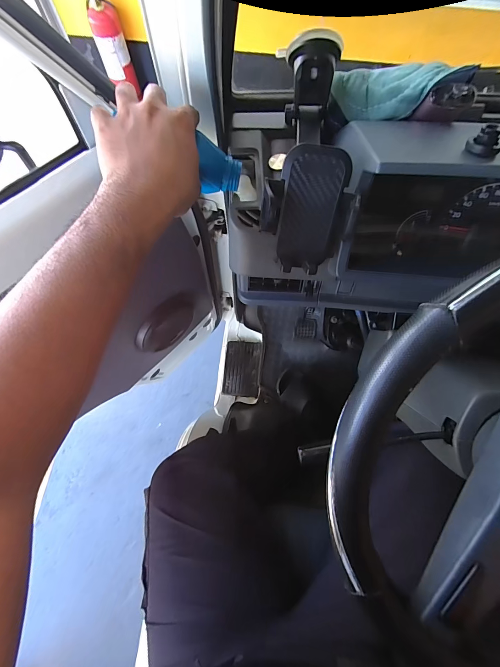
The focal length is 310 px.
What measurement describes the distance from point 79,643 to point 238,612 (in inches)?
58.08

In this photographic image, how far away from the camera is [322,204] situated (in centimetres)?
29.9

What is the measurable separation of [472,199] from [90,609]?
1.979 meters

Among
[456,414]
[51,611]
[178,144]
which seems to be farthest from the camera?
[51,611]

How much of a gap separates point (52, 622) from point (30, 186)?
1.799 metres

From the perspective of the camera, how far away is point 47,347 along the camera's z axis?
20.3cm

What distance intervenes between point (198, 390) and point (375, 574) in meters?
1.508

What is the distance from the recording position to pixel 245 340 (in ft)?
3.655

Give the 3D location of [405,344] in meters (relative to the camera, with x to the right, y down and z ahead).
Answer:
(0.111, 0.008, 0.218)

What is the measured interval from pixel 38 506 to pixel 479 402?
181.6cm

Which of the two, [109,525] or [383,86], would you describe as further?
[109,525]

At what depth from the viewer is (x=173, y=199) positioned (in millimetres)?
263

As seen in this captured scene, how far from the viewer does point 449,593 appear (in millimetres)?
268

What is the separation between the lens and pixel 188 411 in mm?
1676

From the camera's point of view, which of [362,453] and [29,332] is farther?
[362,453]

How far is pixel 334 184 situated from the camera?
288 mm

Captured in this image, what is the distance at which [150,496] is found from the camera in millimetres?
503

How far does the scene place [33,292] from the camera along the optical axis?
8.15 inches

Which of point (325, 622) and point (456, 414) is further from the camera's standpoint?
point (325, 622)

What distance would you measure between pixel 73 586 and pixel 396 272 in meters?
1.842

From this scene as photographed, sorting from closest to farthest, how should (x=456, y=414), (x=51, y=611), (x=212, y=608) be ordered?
(x=456, y=414)
(x=212, y=608)
(x=51, y=611)

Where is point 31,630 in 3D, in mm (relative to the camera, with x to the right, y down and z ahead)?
(-907, 1235, 1275)

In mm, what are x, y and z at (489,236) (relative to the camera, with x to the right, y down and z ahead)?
(304, -123, 389)
